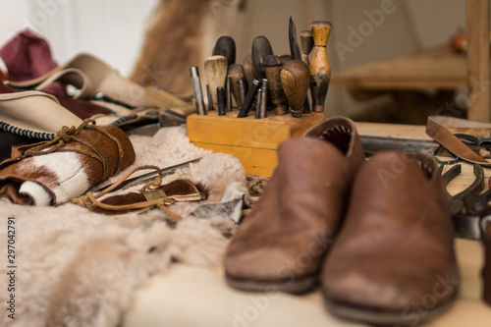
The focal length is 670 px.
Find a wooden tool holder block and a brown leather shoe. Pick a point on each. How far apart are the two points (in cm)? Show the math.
Wooden tool holder block: pixel (248, 136), depth ≈ 95.1 cm
Brown leather shoe: pixel (296, 211), depth ≈ 65.3 cm
Difference in the image plane ≈ 9.5 cm
Depth difference = 95.1 − 65.3 = 29.8 cm
Total distance = √(difference in the image plane² + depth difference²) = √(9.5² + 29.8²) = 31.3 cm
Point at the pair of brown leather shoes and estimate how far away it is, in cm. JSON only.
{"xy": [351, 229], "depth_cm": 63.3}
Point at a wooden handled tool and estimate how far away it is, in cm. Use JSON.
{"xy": [320, 64], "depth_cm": 93.6}
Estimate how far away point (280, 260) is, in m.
0.630
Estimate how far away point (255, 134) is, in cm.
94.3
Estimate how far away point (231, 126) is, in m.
0.966
